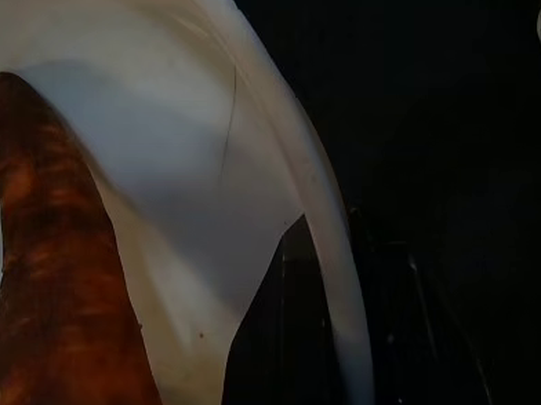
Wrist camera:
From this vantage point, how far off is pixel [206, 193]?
126 millimeters

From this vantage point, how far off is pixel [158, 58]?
121 millimeters

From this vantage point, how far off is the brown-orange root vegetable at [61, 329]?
118 millimeters

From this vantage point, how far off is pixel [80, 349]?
115 millimeters

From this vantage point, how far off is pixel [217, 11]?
67 millimeters

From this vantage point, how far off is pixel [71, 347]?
115 millimeters

